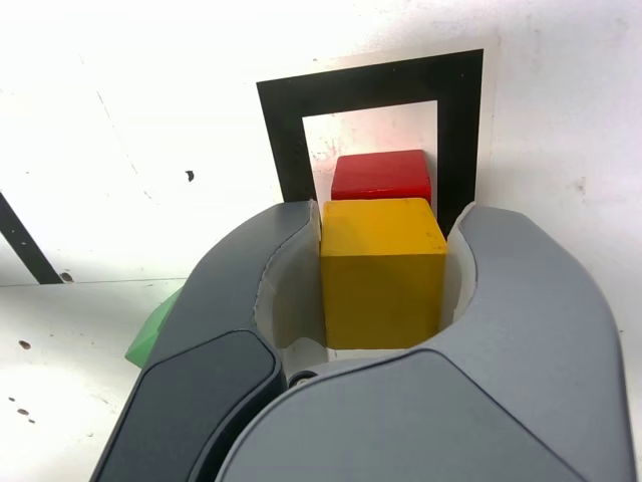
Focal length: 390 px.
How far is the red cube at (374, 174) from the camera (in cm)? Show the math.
Real span ≈ 4.1 cm
Edge pixels: (334, 173), (430, 176)
Span in pixels = √((430 - 334)² + (176 - 173)²) = 96 px
Depth = focal length · real span / span in pixels = 390 · 4.1 / 96 = 16.7 cm
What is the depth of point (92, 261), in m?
0.254
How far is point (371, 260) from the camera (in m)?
0.116
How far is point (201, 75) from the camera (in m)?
0.179
